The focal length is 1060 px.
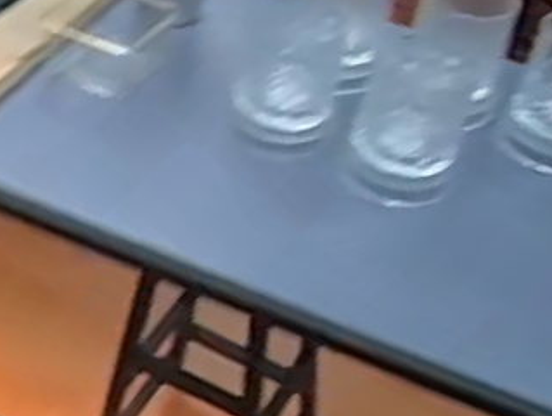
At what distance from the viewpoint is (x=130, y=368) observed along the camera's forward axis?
1.676m

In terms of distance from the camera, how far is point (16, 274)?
5.969 ft

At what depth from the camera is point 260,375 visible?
5.928 feet

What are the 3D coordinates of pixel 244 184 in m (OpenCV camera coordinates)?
(-0.025, -0.018, 0.841)

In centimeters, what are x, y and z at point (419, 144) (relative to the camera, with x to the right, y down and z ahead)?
(10.5, -4.6, 79.3)

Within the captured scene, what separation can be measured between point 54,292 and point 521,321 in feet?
3.562

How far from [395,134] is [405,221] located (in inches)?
2.76

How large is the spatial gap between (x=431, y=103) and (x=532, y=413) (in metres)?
0.237

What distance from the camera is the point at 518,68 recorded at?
2.756ft

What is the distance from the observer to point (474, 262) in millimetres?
871

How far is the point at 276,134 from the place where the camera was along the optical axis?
0.827 m

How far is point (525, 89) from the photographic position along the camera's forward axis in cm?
84.7

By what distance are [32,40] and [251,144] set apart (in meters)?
0.193

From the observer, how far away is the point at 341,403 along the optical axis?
5.887ft

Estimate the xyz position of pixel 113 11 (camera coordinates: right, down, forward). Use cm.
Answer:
(-13.8, -16.6, 89.7)

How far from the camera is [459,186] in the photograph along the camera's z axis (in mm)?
820

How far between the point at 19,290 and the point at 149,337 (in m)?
0.326

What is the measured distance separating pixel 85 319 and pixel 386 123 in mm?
1138
